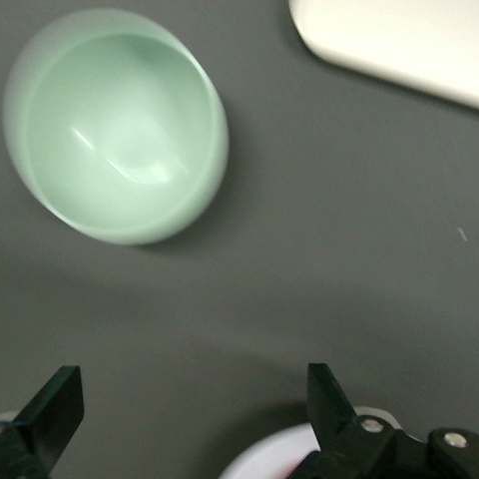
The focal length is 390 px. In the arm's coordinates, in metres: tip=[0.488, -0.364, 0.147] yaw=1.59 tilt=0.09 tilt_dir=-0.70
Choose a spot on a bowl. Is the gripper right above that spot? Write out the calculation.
Bowl: pixel (119, 125)
Going straight down, the gripper lands at: (219, 290)
Offset right in the picture ≈ -0.072 m
Offset up in the picture ≈ 0.131 m
Picture right, in the arm's axes = (cos(yaw), sin(yaw)) = (cos(1.59), sin(1.59)) = (-0.019, 1.000)
Picture up, in the arm's axes = (-sin(yaw), cos(yaw)) = (-1.000, -0.019)
Move = offset right × picture right + offset up × picture up = -0.072 × (-0.019, 1.000) + 0.131 × (-1.000, -0.019) = (-0.130, -0.074) m
New position = tip + move = (0.488, -0.364) + (-0.130, -0.074) = (0.358, -0.438) m
Length of the move = √((-0.130)² + (-0.074)²) = 0.150 m
Lined up (within 0.02 m)? 0.150 ≥ 0.02, so no
